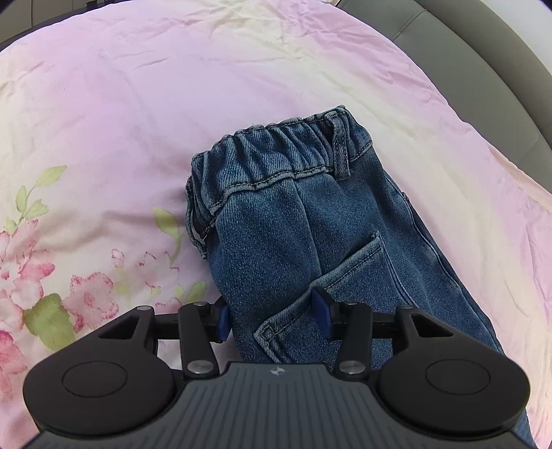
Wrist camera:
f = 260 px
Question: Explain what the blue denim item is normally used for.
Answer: It is normally worn as clothing.

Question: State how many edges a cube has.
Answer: 12 edges

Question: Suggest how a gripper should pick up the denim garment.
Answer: Pinch a fold firmly and lift slowly.

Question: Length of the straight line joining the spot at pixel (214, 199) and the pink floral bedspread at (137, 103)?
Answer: 140 mm

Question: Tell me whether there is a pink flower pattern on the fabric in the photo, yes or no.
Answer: Yes, there is.

